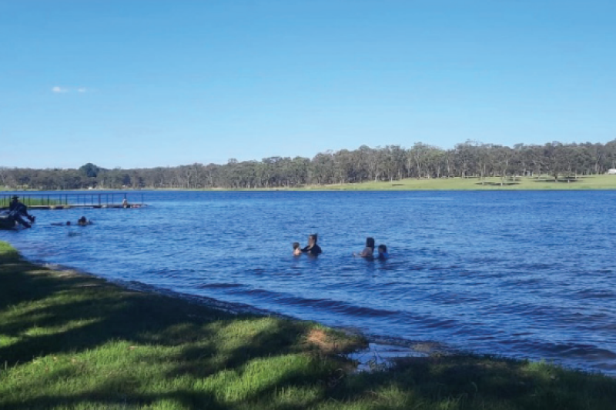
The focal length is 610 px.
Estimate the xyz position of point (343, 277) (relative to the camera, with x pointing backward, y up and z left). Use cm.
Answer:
(-2386, -283, -137)

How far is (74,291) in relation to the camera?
1427cm

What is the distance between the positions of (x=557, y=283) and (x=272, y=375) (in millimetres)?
16303

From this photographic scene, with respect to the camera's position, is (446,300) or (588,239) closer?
(446,300)

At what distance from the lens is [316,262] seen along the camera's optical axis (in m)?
28.5

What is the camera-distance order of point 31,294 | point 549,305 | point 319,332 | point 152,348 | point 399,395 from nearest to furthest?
point 399,395 < point 152,348 < point 319,332 < point 31,294 < point 549,305

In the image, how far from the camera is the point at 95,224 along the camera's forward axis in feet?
193

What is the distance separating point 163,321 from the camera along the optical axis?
37.2ft

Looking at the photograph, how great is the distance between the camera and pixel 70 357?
827cm

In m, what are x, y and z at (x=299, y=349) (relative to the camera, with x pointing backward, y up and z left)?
(-9.85, -2.33, 0.14)

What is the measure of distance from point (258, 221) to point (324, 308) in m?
44.2

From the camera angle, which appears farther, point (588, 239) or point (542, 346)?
point (588, 239)

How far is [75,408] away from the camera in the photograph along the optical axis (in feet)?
20.2

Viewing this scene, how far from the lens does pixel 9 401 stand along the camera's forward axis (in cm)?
644

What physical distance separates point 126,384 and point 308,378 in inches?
88.2

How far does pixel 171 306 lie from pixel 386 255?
1748 centimetres

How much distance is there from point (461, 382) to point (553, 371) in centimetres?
149

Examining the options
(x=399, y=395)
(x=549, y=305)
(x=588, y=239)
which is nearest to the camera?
(x=399, y=395)

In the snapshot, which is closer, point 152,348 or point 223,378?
point 223,378

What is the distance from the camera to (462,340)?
13.3 m

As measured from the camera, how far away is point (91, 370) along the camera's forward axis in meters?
7.71

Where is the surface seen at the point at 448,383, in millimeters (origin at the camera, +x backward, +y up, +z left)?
(-7793, -2279, -1792)

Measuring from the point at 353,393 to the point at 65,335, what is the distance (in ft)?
16.3
